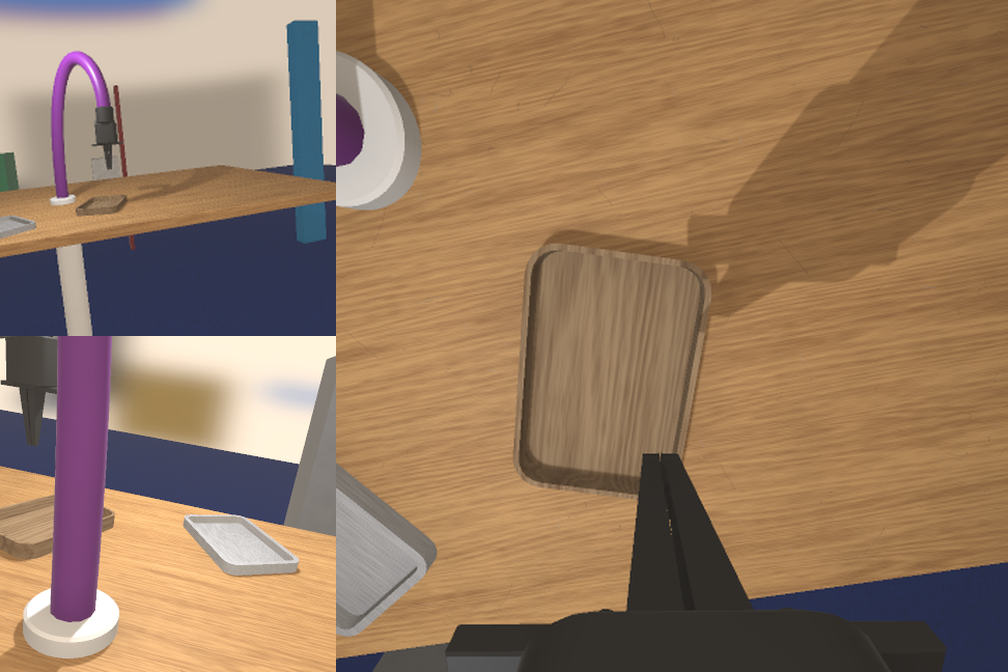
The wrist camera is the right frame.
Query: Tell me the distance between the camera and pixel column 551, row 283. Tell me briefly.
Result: Estimated at 24.0 cm.
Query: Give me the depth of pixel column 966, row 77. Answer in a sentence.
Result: Its depth is about 24.4 cm.
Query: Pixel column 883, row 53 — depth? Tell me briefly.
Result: Roughly 23.5 cm from the viewpoint.
